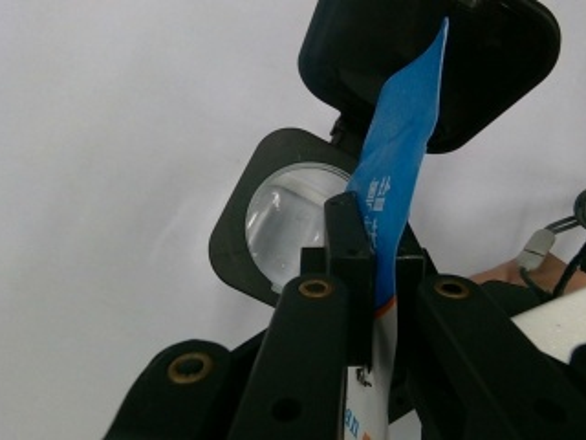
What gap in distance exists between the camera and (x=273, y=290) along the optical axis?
0.162 metres

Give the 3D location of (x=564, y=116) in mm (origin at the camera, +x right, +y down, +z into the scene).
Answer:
(205, -78, 284)

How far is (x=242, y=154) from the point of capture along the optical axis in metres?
0.251

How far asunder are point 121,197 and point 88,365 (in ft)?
0.314

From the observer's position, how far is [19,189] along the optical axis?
0.764 feet

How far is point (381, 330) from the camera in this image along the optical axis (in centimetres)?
8.1

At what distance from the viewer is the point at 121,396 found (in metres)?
0.226

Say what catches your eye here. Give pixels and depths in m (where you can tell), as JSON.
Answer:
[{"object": "blue end strip", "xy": [398, 173], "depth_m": 0.090}, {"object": "round clear lens", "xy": [297, 220]}]

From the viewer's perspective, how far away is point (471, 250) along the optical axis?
0.862 ft

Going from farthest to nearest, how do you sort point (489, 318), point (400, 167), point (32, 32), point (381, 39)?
point (32, 32)
point (381, 39)
point (400, 167)
point (489, 318)

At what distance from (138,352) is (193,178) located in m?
0.105

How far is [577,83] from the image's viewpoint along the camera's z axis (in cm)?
28.9

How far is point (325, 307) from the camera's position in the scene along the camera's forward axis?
0.230 feet

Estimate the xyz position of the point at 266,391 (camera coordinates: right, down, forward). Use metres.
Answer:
(-0.003, 0.023, 0.053)

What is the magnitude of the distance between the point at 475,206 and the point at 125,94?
0.237 metres

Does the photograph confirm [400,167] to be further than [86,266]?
No

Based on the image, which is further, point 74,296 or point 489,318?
point 74,296

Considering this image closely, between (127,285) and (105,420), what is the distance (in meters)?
0.074
